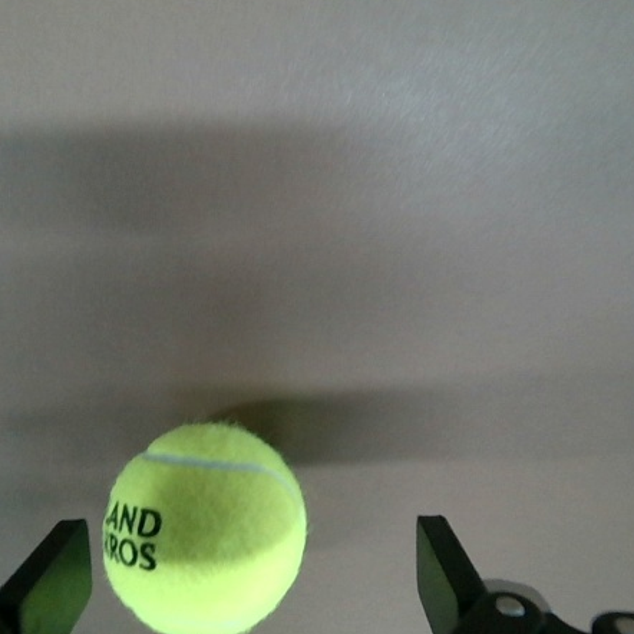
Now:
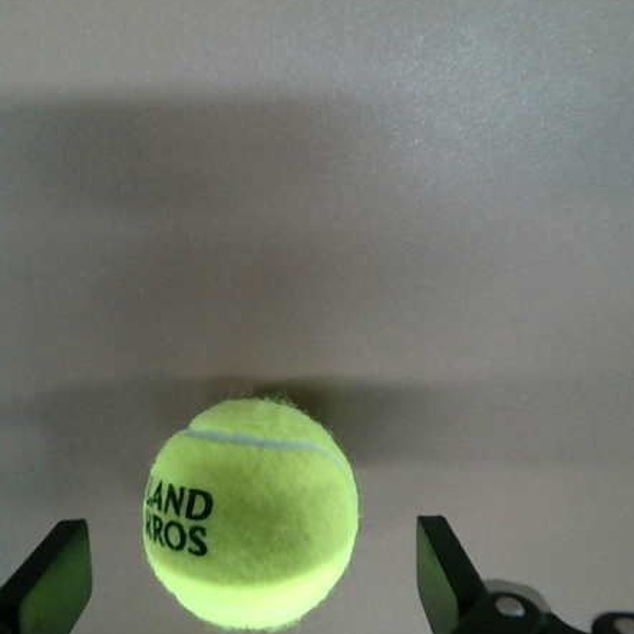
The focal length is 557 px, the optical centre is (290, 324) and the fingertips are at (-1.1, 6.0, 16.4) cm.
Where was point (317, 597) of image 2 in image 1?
[265, 609]
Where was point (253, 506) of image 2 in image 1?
[198, 524]
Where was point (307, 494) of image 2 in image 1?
[250, 511]
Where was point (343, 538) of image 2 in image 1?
[287, 553]
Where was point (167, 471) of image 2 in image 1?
[122, 492]
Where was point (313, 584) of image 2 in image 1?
[258, 597]
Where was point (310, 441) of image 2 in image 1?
[256, 462]
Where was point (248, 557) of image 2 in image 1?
[193, 571]
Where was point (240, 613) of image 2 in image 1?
[190, 625]
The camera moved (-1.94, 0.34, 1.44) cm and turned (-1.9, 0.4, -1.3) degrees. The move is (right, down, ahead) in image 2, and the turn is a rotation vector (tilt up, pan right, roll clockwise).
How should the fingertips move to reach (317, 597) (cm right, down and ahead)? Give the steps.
Same point in image 1: (265, 609)
Lens distortion: small
With the camera's turn undone = (265, 609) rotated by (1.9, -0.4, 1.3) degrees = (255, 586)
Parallax in x = 255 - 317 = -62 px
Pixels from centre = 255 - 290 = -35 px
Depth = (focal length × move right - pixels from centre × move ahead) / parallax = (557 × (-1.94) - (-35) × 1.44) / (-62) = (-1080.58 - (-50.4)) / (-62) = -1030.18 / (-62) = 16.6 cm
Right of the camera = (x - centre x) × depth / focal length = (317 - 290) × 16.6 / 557 = 0.8 cm
Down from the camera = (y - centre y) × depth / focal length = (597 - 324) × 16.6 / 557 = 8.1 cm
Offset = (right, down, depth) - fingertips = (0.8, 8.1, 16.6) - (-1.1, 6.0, 16.4) = (1.9, 2.1, 0.2) cm
Between the fingers? no
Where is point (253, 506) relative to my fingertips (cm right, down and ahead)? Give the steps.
Same point in image 1: (198, 524)
Lens distortion: small
With the camera's turn undone = (198, 524) rotated by (1.9, -0.4, 1.3) degrees = (191, 501)
Parallax in x = 191 - 253 = -62 px
Pixels from centre = 191 - 290 = -99 px
Depth = (focal length × move right - pixels from centre × move ahead) / parallax = (557 × (-1.94) - (-99) × 1.44) / (-62) = (-1080.58 - (-142.56)) / (-62) = -938.02 / (-62) = 15.1 cm
Right of the camera = (x - centre x) × depth / focal length = (253 - 290) × 15.1 / 557 = -1.0 cm
Down from the camera = (y - centre y) × depth / focal length = (506 - 324) × 15.1 / 557 = 4.9 cm
Offset = (right, down, depth) - fingertips = (-1.0, 4.9, 15.1) - (-1.1, 6.0, 16.4) = (0.1, -1.1, -1.3) cm
Between the fingers? maybe
